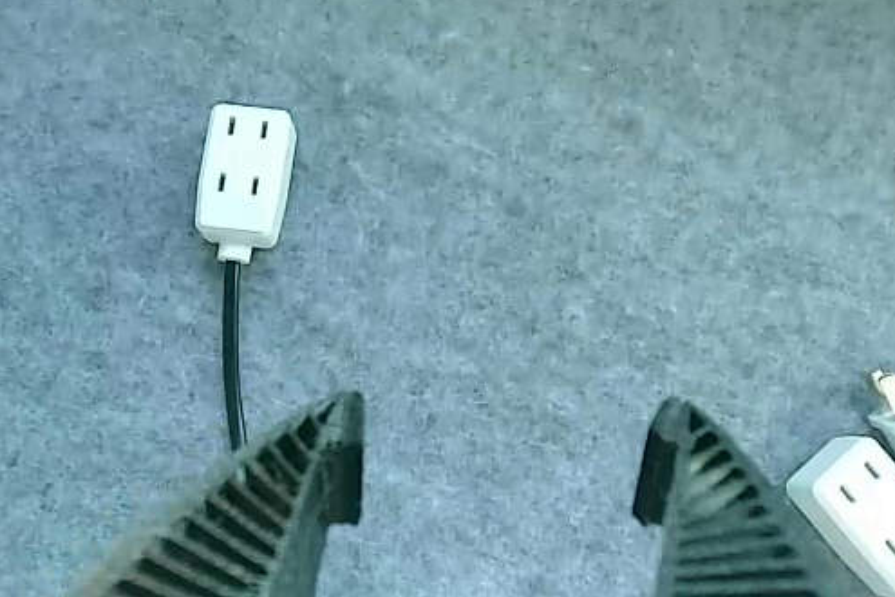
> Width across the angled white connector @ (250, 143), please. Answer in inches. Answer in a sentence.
In reality, the angled white connector @ (250, 143) is 1.2 in wide.
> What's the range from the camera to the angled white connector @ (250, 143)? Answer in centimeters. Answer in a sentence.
The distance from the camera to the angled white connector @ (250, 143) is 29.1 cm.
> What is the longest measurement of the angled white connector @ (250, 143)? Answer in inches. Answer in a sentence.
Based on the photo, the length of the angled white connector @ (250, 143) is estimated at 2.2 in.
